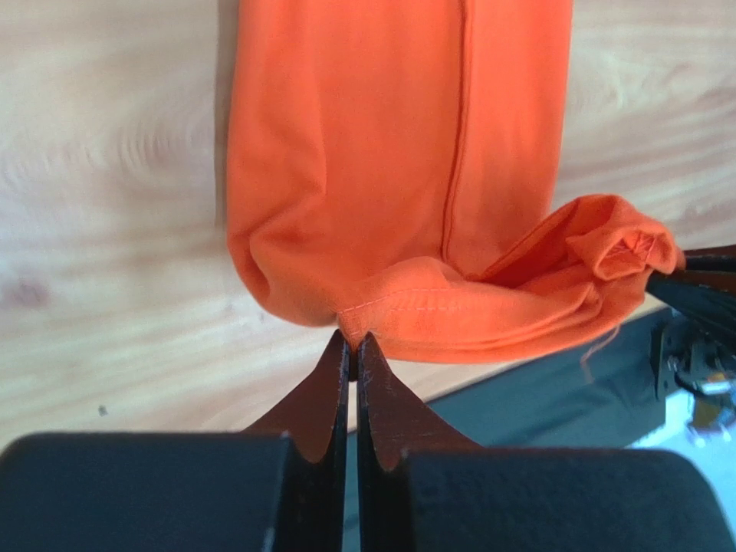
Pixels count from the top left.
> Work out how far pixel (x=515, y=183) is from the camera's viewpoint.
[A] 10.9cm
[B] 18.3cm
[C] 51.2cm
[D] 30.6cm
D
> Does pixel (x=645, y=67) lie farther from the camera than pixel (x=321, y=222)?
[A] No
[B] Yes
B
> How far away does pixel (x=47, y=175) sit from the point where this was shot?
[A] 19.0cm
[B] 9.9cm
A
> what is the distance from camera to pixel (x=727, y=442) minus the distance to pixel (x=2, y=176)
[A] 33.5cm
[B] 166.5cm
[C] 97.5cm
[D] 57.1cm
A
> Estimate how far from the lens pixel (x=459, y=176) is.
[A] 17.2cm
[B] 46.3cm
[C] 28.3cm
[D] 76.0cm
C
